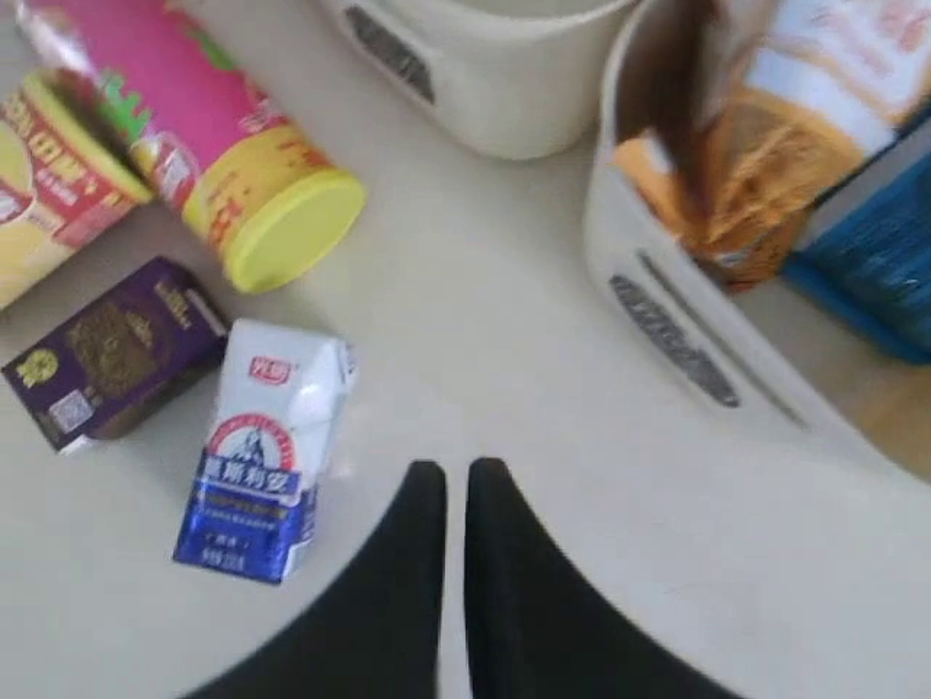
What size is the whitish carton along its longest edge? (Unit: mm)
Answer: 97 millimetres
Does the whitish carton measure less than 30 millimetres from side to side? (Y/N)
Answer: N
